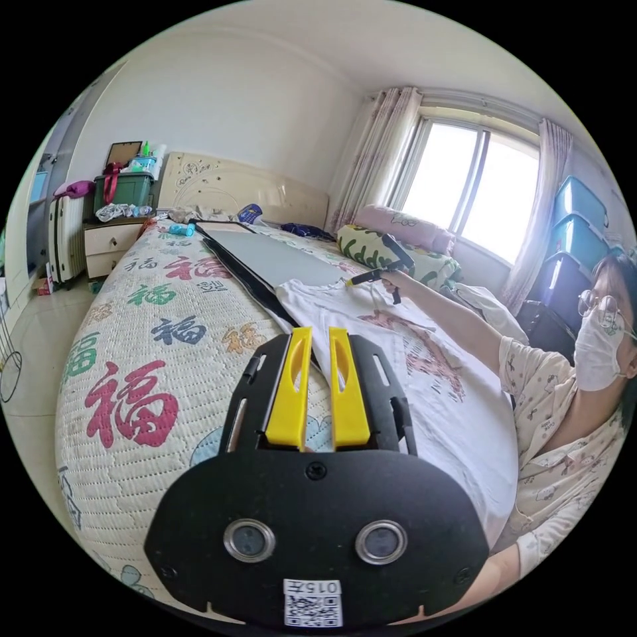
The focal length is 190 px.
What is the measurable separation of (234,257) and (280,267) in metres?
0.337

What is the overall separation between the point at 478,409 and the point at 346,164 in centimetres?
534.4

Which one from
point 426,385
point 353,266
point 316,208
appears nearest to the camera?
point 426,385

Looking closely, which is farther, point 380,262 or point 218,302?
point 380,262

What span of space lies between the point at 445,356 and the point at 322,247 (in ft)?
8.791

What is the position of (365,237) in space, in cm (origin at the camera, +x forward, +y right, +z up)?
(266.2, 71.5, 134.3)

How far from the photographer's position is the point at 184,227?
147.6 centimetres

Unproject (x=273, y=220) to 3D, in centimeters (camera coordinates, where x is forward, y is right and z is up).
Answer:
(373.3, -105.0, 233.1)

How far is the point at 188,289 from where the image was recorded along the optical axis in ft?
2.259

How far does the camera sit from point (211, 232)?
1.788 metres

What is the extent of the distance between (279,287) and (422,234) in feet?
7.809

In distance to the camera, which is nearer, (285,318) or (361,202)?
(285,318)

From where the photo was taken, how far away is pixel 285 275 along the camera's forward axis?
1.097 meters

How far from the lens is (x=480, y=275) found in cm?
242.7

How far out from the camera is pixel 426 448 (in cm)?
35.5

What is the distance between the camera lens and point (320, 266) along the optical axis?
1.578 m

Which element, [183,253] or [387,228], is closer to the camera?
[183,253]

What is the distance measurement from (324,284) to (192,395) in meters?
0.963

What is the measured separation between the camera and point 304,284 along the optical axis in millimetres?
1039

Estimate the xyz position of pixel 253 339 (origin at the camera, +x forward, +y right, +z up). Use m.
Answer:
(0.553, -0.206, -0.045)

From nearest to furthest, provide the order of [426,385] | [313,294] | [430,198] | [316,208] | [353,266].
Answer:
[426,385] < [313,294] < [353,266] < [430,198] < [316,208]

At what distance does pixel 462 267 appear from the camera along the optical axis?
2634 mm

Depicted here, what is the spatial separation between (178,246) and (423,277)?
2.626m
